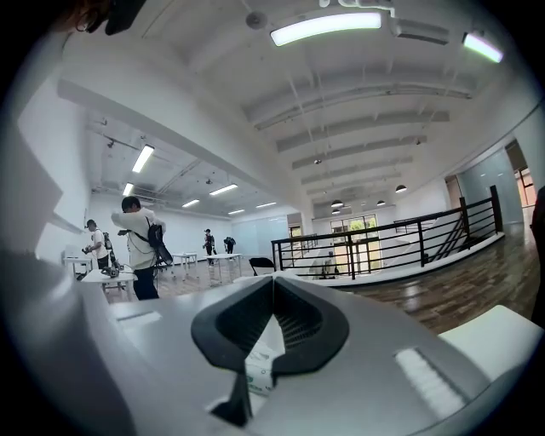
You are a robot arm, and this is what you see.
Judge whether the point at 205,114 lies more than 0.55 metres away from the camera. (Y/N)
Y
What's the depth to the point at 282,173? Tell me briefly.
The depth of the point at 282,173 is 3.65 metres.
Depth ordering question: the point at 266,96 in front of the point at 341,134 relative to the camera? (Y/N)
Y
